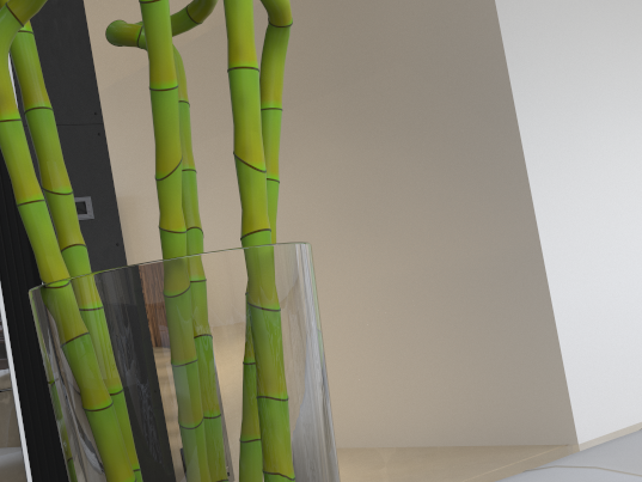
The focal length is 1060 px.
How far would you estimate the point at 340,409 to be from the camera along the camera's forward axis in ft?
21.8

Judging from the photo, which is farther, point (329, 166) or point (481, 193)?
point (329, 166)

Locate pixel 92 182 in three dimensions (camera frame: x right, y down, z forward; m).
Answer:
(-0.72, -0.18, 3.31)

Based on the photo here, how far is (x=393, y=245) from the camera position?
20.3ft

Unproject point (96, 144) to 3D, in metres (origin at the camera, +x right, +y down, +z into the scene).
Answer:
(-0.71, -0.31, 3.34)

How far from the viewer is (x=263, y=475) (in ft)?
2.17

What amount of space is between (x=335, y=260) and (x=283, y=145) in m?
0.85

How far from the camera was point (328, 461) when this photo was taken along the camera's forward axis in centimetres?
71

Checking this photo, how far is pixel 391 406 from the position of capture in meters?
6.32

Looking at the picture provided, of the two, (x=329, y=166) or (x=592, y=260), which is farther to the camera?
(x=329, y=166)

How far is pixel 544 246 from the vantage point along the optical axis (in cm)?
545

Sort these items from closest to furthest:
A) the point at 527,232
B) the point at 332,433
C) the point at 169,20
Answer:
the point at 169,20
the point at 332,433
the point at 527,232

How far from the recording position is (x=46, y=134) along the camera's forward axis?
0.79 m

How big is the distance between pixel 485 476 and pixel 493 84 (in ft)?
6.59

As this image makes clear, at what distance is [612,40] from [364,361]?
2.36m

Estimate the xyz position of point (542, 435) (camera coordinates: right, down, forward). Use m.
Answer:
(1.14, 1.01, 5.53)

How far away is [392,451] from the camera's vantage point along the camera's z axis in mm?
6171

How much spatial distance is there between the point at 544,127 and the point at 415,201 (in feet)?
2.77

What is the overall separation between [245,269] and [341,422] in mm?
6099

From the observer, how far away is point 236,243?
287 inches

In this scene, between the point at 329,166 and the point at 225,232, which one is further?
the point at 225,232

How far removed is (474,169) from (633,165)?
3.36ft

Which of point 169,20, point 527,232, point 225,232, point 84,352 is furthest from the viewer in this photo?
point 225,232
